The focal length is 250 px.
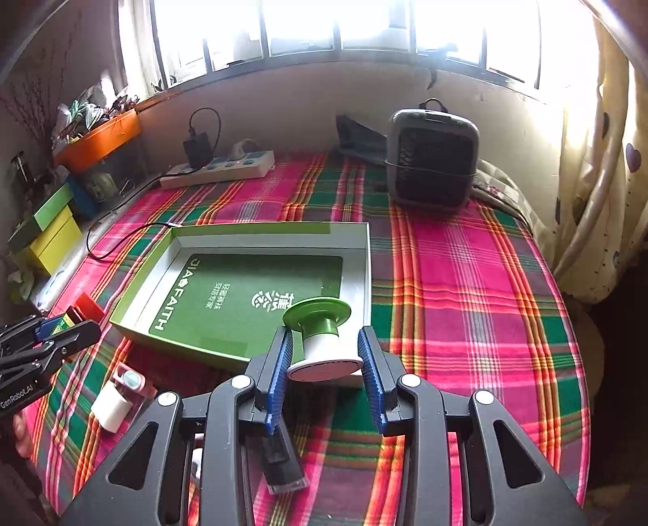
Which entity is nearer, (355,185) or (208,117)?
(355,185)

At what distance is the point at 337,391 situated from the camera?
0.556ft

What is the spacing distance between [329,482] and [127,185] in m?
0.73

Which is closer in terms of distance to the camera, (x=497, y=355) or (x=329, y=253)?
(x=497, y=355)

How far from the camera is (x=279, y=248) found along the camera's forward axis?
27.4 centimetres

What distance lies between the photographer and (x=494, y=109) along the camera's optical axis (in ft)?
1.04

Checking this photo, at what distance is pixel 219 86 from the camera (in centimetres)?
38.9

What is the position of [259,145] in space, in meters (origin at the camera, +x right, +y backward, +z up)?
(-0.137, -0.479, 0.274)

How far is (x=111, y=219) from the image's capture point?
41.0cm

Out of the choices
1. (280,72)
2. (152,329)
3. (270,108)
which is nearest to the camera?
(152,329)

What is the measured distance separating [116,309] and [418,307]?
0.29m

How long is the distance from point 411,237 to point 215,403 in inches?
10.47

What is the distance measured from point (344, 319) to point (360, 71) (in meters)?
0.45

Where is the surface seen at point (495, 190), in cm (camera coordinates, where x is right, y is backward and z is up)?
(28.3, -31.9, 13.2)

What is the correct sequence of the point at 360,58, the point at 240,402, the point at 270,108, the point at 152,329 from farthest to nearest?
the point at 270,108 > the point at 360,58 > the point at 152,329 > the point at 240,402

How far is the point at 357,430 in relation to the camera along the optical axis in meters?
0.15

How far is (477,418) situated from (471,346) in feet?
0.49

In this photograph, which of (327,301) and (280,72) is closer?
(327,301)

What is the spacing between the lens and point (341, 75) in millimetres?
352

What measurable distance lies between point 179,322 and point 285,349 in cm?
17.2

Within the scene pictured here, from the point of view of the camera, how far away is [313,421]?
15.5 centimetres

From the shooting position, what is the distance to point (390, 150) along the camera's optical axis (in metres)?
0.28

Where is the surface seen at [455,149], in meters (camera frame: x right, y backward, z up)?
(0.156, -0.238, 0.144)
